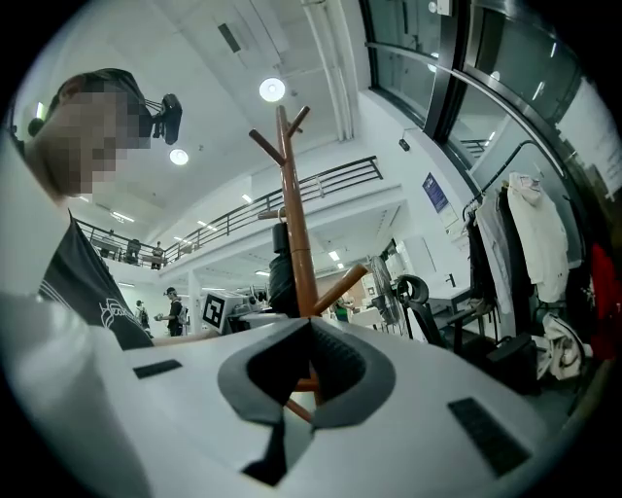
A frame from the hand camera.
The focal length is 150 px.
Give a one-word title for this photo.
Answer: Workspace
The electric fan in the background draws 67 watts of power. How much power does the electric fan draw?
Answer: The electric fan draws 67 watts.
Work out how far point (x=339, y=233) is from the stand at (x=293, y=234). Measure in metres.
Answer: 3.56 m
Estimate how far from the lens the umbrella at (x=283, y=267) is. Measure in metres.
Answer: 0.23 m
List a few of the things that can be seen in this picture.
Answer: Wooden stand, hanging clothes, fan, railing, ceiling lights
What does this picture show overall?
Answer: A fisheye view of a bright indoor space shows a brown wooden stand beyond a dark gripper, with a person wearing head-mounted gear on the left and clothes hanging on the right.
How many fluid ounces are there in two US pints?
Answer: 32 fluid ounces
